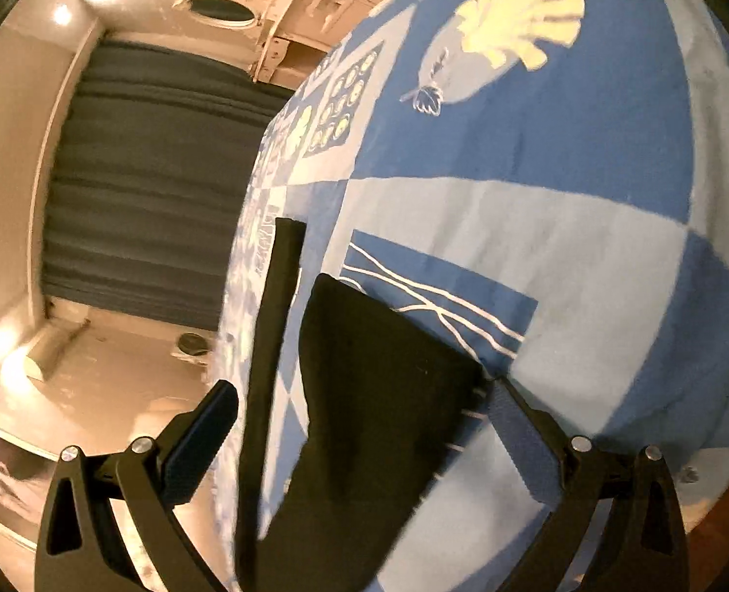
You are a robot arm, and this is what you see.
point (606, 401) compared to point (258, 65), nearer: Point (606, 401)
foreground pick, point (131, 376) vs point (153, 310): Point (131, 376)
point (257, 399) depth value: 0.40 m
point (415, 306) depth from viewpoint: 0.17 m
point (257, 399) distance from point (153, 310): 3.09 m
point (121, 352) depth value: 2.36 m
